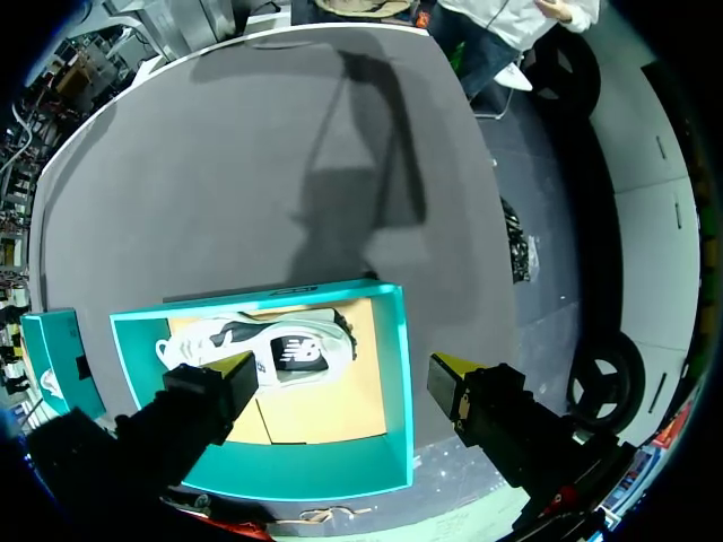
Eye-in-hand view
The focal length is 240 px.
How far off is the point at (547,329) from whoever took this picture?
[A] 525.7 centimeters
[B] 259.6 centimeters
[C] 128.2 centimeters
C

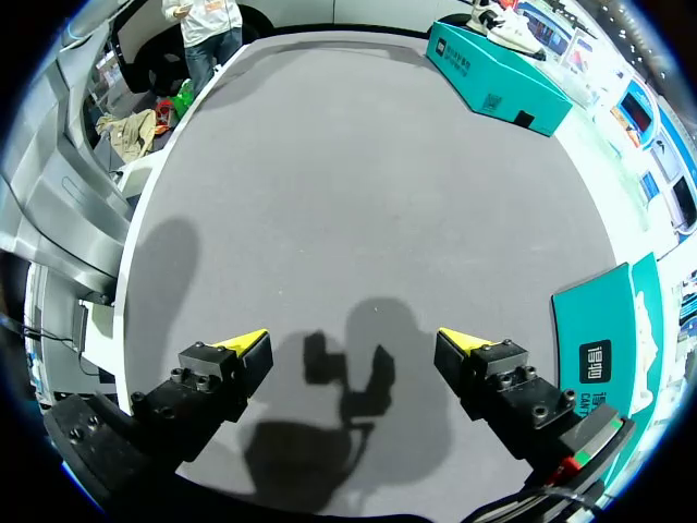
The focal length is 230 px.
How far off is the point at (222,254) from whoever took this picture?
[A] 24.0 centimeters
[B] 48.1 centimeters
A

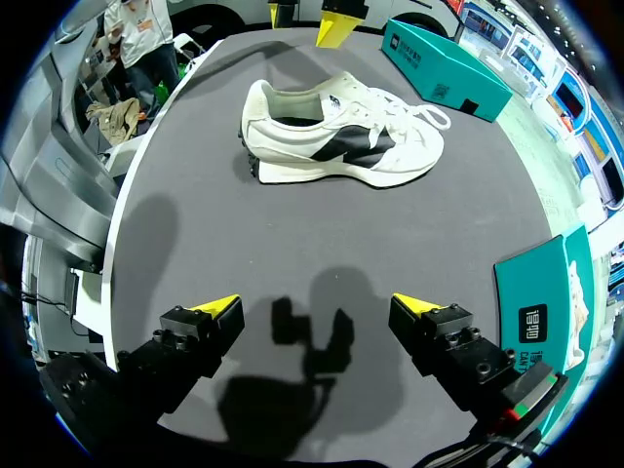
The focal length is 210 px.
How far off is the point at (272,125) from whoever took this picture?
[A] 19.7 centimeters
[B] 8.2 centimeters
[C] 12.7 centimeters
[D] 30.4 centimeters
A

